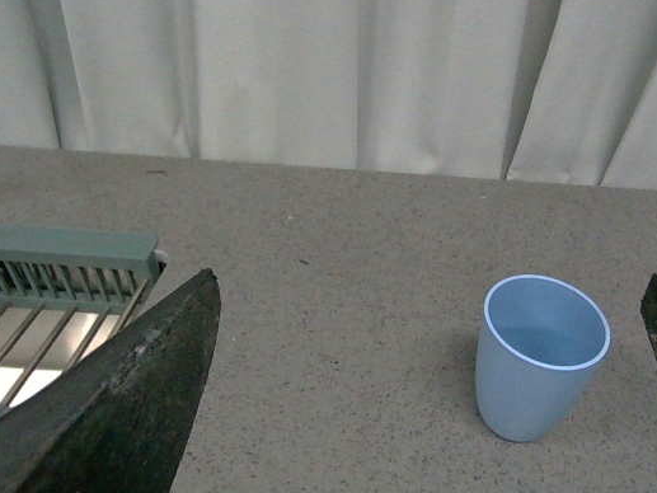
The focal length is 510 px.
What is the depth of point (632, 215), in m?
0.61
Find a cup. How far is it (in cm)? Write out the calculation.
Position in the image: (543, 341)
Edge pixels: (528, 440), (553, 280)
Size in pixels = √((553 − 528)² + (440 − 280)²) = 162 px
Physical size ≈ 11.3 cm
Depth = focal length × physical size / size in pixels = 510 × 11.3 / 162 = 35.6 cm
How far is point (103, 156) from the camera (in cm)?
64.9
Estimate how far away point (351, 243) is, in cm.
53.5
